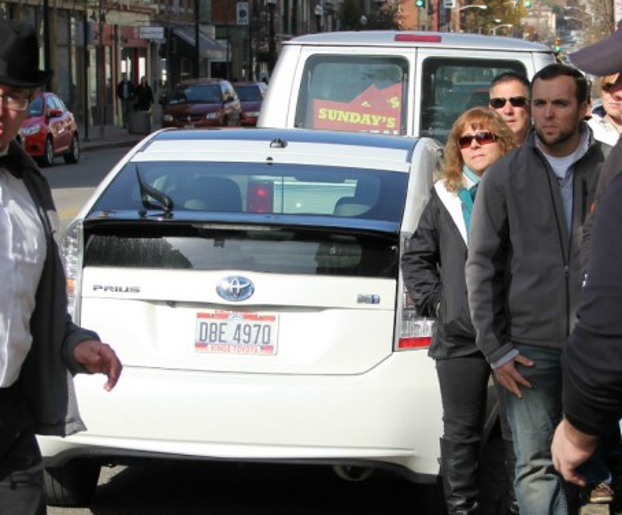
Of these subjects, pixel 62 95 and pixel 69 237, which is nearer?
pixel 69 237

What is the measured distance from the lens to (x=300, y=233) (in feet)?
25.3

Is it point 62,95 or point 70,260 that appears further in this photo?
point 62,95

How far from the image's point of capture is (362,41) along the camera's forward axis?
1185 cm

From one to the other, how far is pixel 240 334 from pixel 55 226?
2.78 metres

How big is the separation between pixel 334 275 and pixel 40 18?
2195 inches

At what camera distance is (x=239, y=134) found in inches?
346

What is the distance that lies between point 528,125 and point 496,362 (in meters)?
1.80

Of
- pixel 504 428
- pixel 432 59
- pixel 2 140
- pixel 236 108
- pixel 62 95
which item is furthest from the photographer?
pixel 62 95

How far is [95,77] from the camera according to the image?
6675 cm

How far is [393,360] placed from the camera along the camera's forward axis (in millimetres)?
7646

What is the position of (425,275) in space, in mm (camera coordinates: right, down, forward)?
(462, 75, 7394)

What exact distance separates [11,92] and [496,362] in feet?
8.50

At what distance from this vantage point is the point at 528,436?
6692 millimetres

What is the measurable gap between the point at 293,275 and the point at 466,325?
0.86 meters

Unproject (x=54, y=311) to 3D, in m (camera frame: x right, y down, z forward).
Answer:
(-0.66, 0.14, 4.78)

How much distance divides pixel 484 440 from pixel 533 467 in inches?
39.6

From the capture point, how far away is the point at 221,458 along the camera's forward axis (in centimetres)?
766

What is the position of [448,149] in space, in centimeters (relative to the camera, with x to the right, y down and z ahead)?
(56, -44, 742)

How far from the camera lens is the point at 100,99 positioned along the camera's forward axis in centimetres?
6544

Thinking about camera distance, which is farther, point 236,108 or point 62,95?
point 62,95

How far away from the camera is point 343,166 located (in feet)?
27.3

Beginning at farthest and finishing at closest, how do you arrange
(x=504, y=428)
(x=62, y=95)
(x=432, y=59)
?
(x=62, y=95) → (x=432, y=59) → (x=504, y=428)
